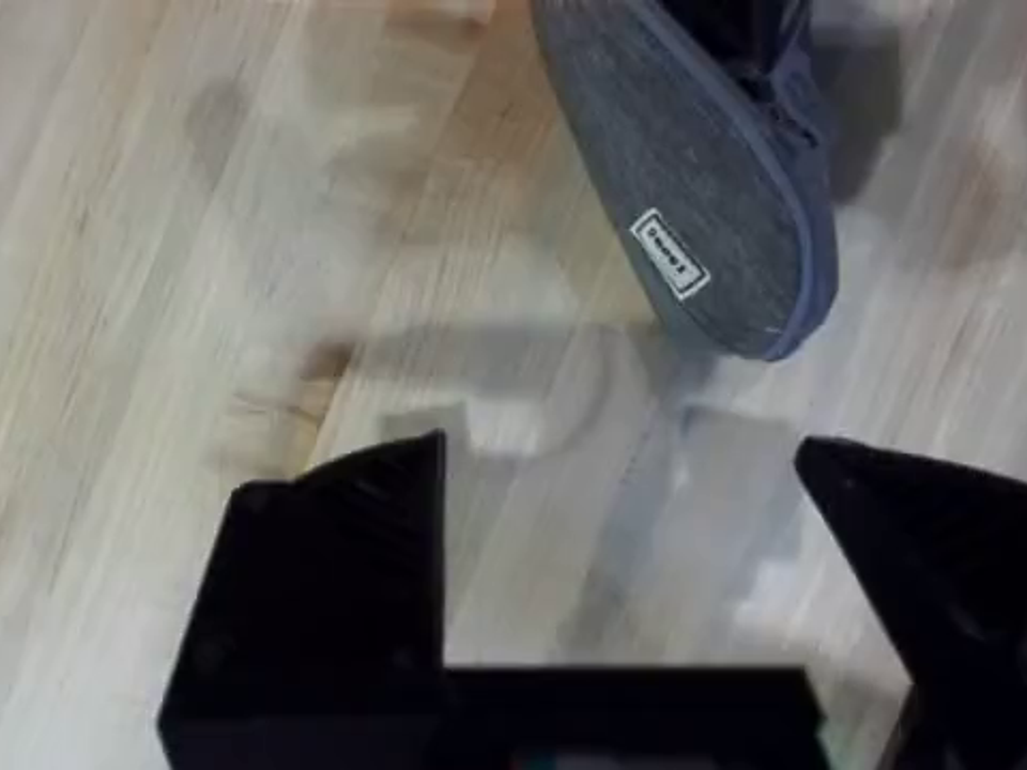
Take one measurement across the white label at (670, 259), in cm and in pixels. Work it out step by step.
Actual size ≈ 3.8 cm
Opposite edges: (637, 218), (697, 291)
Size in the image = √((697 - 637)² + (291 - 218)²) = 94 px
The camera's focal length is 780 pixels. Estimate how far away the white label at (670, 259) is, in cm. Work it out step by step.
Distance = focal length × actual size / size in the image = 780 × 3.8 / 94 = 31.5 cm
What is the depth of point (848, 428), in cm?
34.7
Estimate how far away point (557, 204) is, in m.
0.36
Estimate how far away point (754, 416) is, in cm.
35.0
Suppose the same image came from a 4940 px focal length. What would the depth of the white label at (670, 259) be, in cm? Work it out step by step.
Distance = focal length × actual size / size in the image = 4940 × 3.8 / 94 = 199.7 cm
